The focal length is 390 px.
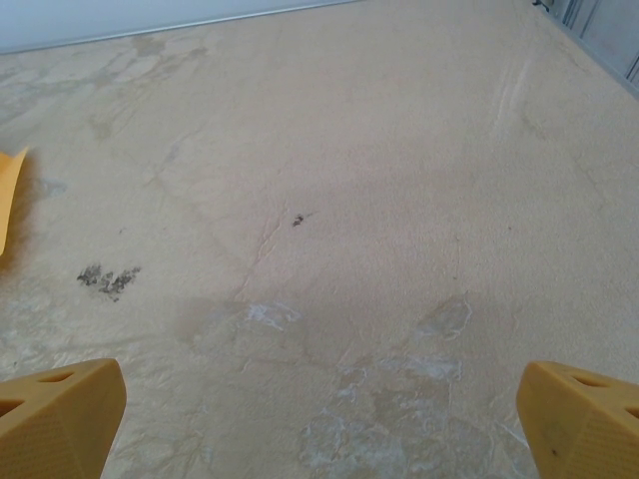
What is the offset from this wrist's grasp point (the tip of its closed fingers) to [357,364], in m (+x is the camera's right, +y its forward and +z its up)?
(0.016, 0.065, -0.018)

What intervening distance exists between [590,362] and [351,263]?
0.339 feet

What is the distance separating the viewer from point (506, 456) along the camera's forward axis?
13.5 centimetres

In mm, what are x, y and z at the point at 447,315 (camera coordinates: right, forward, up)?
(56, 168, -34)

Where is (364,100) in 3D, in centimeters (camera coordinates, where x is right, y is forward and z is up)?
(3.2, 26.6, 9.3)

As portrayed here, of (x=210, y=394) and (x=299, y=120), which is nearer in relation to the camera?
(x=210, y=394)

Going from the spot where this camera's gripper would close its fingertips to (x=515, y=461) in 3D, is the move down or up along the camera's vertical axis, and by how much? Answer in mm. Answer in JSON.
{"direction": "down", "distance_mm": 43}

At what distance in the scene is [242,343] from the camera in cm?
16.8

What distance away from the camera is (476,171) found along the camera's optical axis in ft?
0.716

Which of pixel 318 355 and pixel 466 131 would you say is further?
pixel 466 131

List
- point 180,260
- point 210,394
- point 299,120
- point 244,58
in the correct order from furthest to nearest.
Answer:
1. point 244,58
2. point 299,120
3. point 180,260
4. point 210,394

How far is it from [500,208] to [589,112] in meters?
0.103

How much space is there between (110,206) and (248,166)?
83mm

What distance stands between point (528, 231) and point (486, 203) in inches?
0.97

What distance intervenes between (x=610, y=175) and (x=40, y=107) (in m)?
0.384

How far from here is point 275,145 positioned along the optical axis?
24.6 centimetres

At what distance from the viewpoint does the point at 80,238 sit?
213 millimetres

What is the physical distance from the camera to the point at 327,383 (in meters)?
0.155

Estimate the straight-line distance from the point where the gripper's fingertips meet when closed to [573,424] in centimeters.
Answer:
5.2

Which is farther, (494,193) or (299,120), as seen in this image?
(299,120)

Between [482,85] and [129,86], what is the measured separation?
0.262 m

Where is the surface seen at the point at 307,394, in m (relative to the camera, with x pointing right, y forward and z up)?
(-0.004, 0.154, -0.062)

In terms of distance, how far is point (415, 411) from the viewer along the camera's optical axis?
0.480 feet

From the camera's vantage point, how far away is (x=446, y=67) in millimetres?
282

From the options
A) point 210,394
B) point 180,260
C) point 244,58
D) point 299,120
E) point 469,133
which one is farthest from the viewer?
point 244,58

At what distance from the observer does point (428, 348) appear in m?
0.160

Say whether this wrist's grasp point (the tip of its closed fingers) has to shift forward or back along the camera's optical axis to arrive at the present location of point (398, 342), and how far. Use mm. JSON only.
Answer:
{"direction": "forward", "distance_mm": 69}
